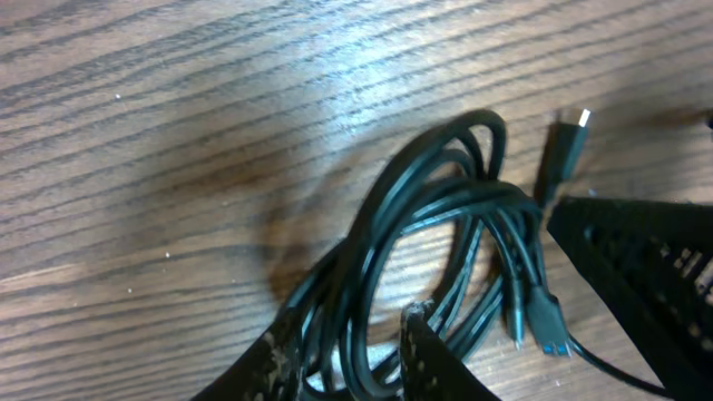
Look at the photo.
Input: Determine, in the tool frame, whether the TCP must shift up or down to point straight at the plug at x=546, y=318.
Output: down
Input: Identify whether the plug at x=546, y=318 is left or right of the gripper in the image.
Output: right
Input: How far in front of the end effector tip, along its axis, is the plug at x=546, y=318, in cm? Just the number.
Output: 5.3
